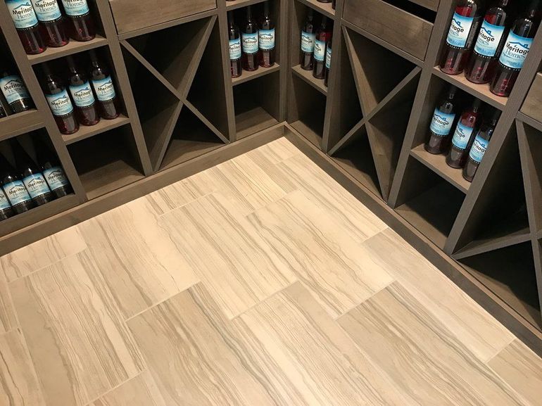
Question: Test: the bottle label located at (515, 51) width greater than 0.5 ft?
a) No b) Yes
Answer: a)

Question: Report the longest visible dimension of the horizontal shelf board located at (67, 50).
a) 0.9 ft b) 1.3 ft
Answer: a)

Question: What is the true 3D distance from the wine bottle located at (59, 102) to the horizontal shelf board located at (67, 50)?
a) 0.7 ft b) 1.0 ft
Answer: a)

Question: How far does the bottle label located at (515, 51) lie from the point of view of this shot?
a) 12.2 ft b) 3.2 ft c) 6.3 ft
Answer: c)

Question: What's the range from the camera to the wine bottle located at (59, 102)?
a) 7.6 ft b) 10.9 ft c) 15.6 ft d) 5.3 ft
Answer: a)

